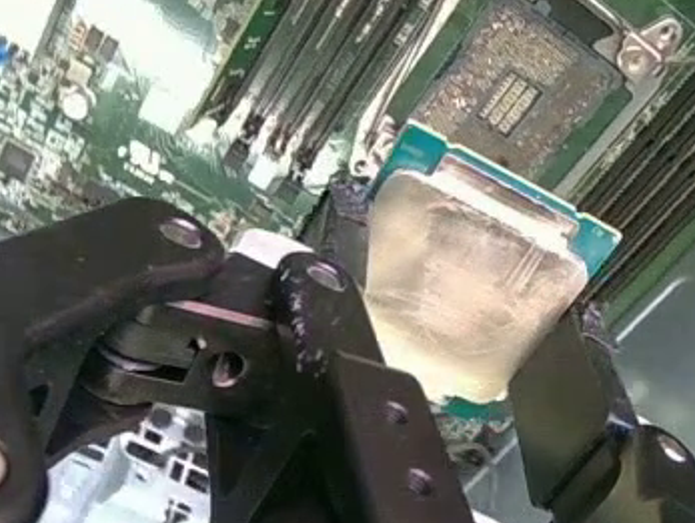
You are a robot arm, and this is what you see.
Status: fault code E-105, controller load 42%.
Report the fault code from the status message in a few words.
fault code E-105
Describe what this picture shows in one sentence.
A black robotic gripper holds a CPU with a metal lid near a socket on a green circuit board lined with memory slots.
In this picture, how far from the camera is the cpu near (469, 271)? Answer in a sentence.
Relative to the camera, the cpu near (469, 271) sits at a depth of 0.143 meters.
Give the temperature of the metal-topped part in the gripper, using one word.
Unknown
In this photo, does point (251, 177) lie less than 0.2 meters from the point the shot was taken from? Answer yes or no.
no
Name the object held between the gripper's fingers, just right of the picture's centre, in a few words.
a computer processor (CPU)
